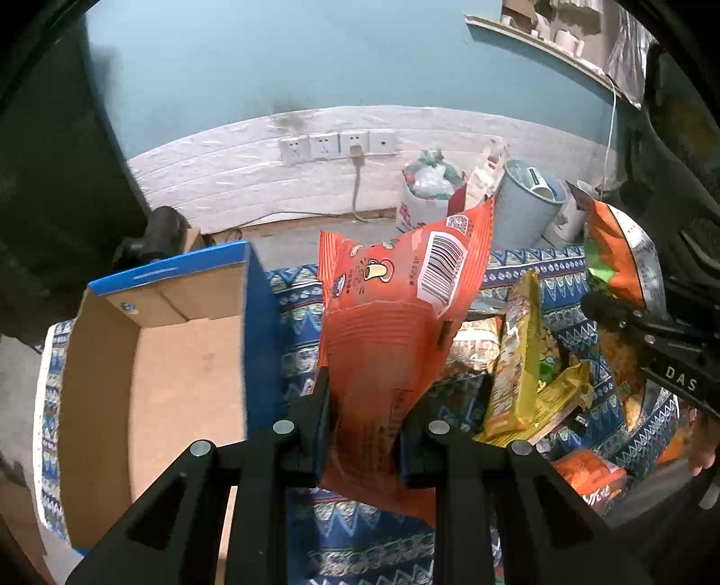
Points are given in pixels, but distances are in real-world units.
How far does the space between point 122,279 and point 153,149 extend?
64.9cm

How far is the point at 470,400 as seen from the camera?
0.874ft

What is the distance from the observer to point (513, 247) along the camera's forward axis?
851mm

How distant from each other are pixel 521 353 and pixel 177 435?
1.173ft

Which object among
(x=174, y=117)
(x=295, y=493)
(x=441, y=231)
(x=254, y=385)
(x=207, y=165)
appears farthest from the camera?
(x=207, y=165)

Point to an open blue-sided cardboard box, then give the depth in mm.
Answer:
(180,360), 276 mm

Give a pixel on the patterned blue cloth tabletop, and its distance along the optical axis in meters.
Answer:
[297, 315], 0.298 meters

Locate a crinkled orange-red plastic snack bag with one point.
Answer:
(396, 315)

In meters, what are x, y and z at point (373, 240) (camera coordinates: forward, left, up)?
(0.883, -0.051, 0.206)

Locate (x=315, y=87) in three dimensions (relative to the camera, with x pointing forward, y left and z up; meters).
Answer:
(0.541, 0.108, 0.550)

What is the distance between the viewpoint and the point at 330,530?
177 mm

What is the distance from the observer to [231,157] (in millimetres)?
659

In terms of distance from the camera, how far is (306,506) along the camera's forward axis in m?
0.192

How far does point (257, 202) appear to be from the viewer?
813 mm

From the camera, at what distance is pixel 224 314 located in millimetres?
294

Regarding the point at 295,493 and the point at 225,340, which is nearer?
the point at 295,493

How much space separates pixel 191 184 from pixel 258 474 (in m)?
0.904

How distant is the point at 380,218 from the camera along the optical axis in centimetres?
93.5

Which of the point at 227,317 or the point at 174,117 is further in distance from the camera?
the point at 174,117

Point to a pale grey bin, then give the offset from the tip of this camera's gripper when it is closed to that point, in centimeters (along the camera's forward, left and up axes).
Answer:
[527, 207], offset (55.9, -51.4, 32.7)

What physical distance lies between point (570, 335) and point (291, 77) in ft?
2.608
